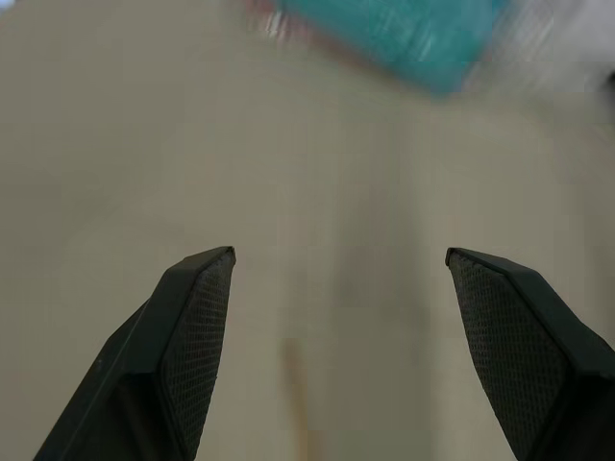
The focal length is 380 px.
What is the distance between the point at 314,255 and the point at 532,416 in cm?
18.6

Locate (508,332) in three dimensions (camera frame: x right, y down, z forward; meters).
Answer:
(0.039, 0.020, 0.074)

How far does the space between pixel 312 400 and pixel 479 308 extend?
13.8 cm

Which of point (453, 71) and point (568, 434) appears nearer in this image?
point (568, 434)

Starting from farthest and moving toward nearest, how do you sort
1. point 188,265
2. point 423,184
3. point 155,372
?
1. point 423,184
2. point 188,265
3. point 155,372

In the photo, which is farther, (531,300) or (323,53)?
(323,53)

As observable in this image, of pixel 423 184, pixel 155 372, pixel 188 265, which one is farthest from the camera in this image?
pixel 423 184

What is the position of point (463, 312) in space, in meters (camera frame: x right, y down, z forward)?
(0.039, 0.021, 0.096)

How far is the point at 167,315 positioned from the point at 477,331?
0.068 meters

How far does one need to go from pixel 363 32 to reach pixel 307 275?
0.759ft

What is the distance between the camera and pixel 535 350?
0.066m

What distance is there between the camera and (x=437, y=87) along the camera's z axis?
0.351m

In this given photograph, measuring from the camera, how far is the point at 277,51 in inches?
14.19

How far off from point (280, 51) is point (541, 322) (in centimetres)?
35.7

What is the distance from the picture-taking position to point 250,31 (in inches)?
14.49

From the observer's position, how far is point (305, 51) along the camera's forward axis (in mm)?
367

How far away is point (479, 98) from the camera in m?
0.371

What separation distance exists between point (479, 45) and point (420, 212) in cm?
15.6

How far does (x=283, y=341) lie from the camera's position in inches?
8.38

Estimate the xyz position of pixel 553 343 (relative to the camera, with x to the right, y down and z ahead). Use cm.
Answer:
(4.0, 1.8, 6.1)

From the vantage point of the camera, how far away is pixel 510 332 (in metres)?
0.073

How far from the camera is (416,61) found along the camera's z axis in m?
0.330
